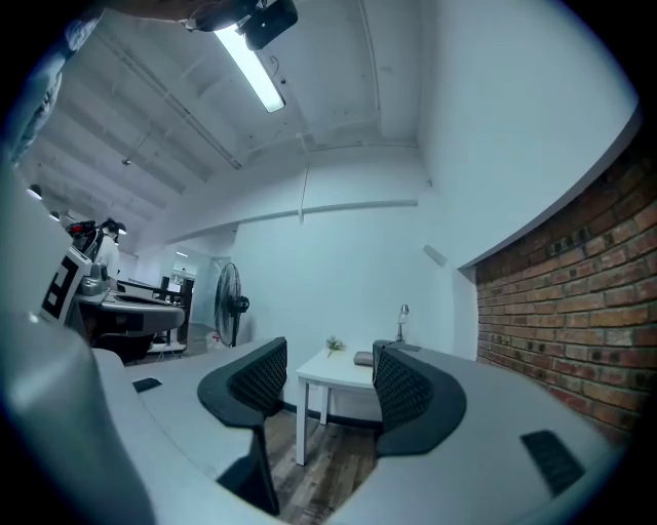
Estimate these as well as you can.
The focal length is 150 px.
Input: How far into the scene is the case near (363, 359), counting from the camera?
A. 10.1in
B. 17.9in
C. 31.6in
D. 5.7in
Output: C
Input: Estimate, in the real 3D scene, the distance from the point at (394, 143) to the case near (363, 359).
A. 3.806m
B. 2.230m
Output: B
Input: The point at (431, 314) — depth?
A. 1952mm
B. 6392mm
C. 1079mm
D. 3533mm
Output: C
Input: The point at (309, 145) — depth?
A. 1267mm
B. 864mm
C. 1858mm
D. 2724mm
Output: C
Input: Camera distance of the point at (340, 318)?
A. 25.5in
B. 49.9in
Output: B
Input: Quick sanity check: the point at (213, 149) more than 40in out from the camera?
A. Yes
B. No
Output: A
